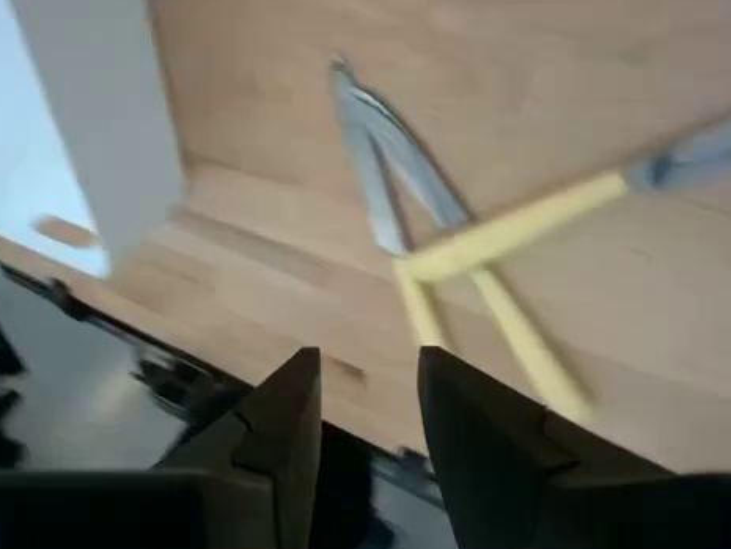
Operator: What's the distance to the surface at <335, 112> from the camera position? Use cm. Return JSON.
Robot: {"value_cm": 26}
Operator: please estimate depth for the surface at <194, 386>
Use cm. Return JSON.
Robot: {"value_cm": 46}
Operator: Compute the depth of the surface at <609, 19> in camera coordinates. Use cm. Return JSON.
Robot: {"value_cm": 19}
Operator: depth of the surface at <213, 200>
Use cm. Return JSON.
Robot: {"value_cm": 34}
